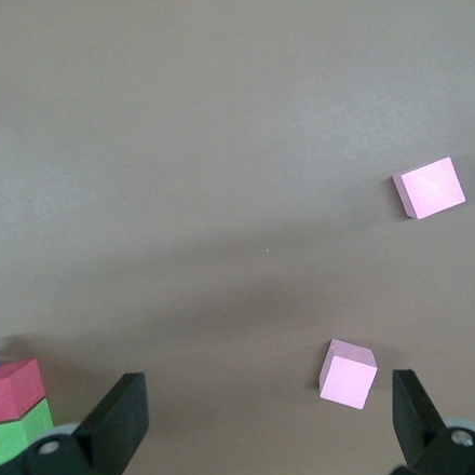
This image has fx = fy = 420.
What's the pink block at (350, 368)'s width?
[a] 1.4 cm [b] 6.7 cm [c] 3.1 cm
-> [b]
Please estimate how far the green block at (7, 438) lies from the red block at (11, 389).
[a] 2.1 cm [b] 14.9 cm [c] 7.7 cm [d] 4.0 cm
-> [c]
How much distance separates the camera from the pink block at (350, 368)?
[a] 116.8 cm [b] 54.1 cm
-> [b]
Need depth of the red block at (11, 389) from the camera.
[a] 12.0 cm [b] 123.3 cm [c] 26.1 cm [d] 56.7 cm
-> [d]
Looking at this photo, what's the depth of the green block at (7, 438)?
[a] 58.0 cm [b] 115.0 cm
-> [a]
